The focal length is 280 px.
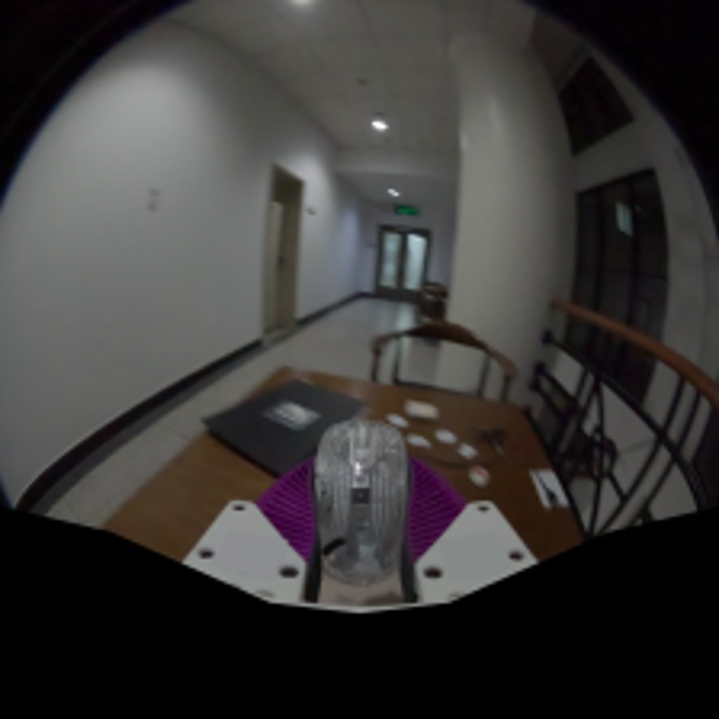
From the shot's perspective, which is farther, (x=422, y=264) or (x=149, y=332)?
(x=422, y=264)

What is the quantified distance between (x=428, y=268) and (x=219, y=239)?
18.198 ft

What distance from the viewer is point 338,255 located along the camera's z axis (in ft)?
17.010

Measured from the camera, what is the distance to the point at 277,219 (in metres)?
3.206

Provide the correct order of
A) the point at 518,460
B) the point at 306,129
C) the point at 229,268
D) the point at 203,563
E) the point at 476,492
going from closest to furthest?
the point at 203,563, the point at 476,492, the point at 518,460, the point at 229,268, the point at 306,129

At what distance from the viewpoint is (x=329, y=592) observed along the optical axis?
0.231 m

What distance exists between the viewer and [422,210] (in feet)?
20.284

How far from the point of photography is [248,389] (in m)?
2.217

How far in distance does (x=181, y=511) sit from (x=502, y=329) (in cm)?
165.2

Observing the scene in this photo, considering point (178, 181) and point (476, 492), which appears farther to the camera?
point (178, 181)

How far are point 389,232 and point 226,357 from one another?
549.7cm

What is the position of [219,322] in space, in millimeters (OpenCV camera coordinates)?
(-1285, -330, 2339)

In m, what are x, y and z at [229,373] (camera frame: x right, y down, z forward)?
(-1.231, 0.145, 2.452)

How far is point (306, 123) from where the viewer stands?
2533mm

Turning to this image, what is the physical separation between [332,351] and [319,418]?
2.748 m

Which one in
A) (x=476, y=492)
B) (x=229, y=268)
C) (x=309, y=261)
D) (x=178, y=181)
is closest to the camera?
(x=476, y=492)

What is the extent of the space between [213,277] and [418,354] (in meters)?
2.676

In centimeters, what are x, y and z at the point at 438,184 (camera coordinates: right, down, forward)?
(135.8, -302.9, 407.6)

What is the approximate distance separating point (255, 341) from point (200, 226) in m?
1.536

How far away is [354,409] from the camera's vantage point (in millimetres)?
639

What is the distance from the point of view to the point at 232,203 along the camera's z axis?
6.599ft

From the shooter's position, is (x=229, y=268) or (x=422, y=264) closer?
(x=229, y=268)

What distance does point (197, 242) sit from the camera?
1.771 meters
